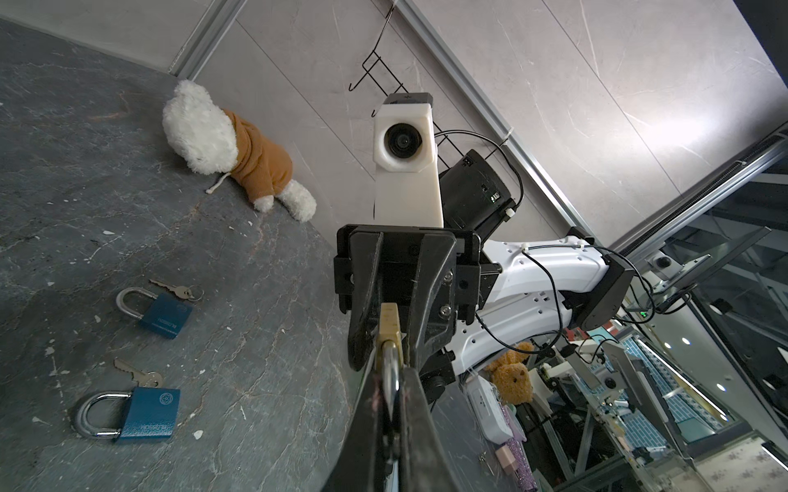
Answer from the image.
For alignment with the key near <149, 380>, the direction of travel is left.
From the hand's current position, the blue padlock near <165, 316> is to the left.
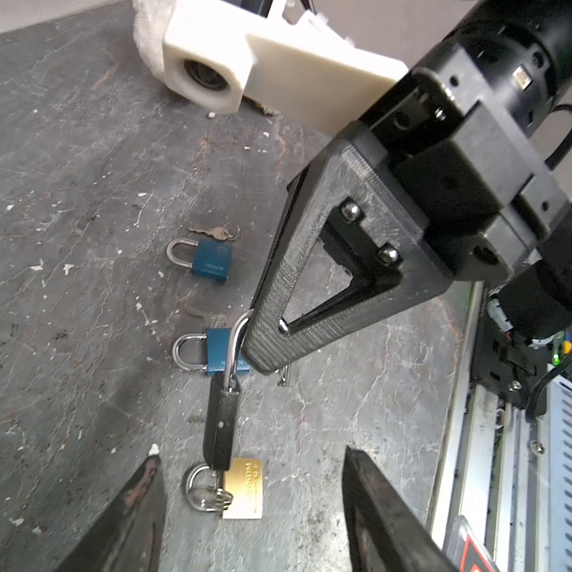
For alignment with the padlock near <214, 253>, the direction of travel is left.
